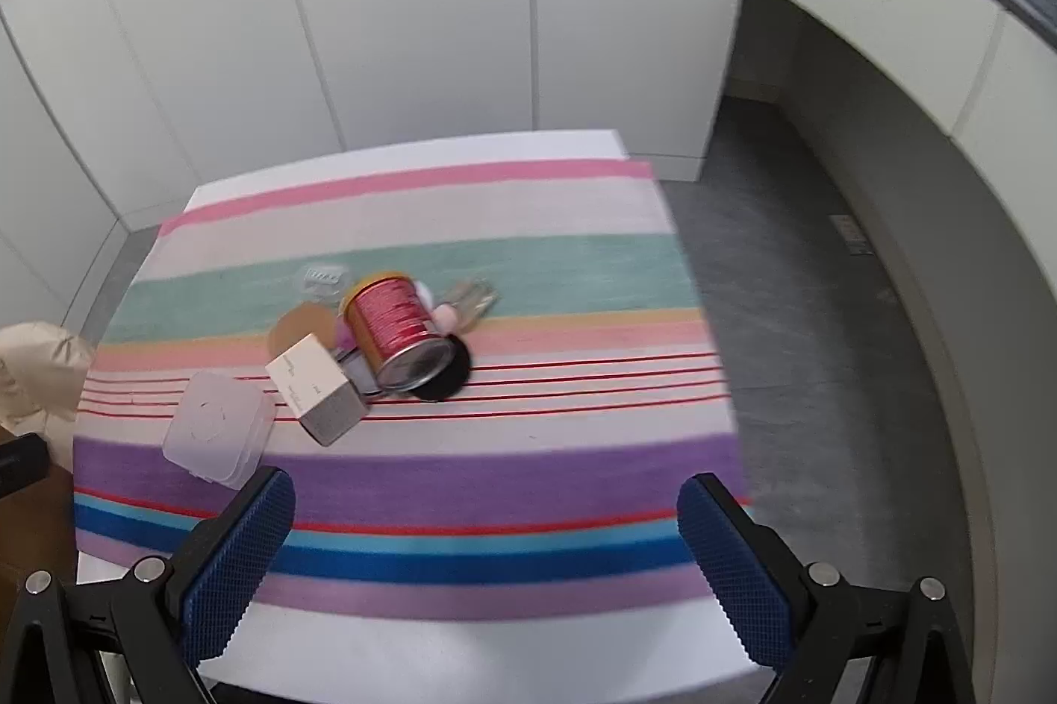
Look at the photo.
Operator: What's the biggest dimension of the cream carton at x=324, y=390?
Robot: 7.1 centimeters
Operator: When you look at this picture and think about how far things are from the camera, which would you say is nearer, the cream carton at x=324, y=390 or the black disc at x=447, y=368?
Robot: the cream carton
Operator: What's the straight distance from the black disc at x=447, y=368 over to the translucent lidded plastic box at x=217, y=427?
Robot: 18.1 centimeters
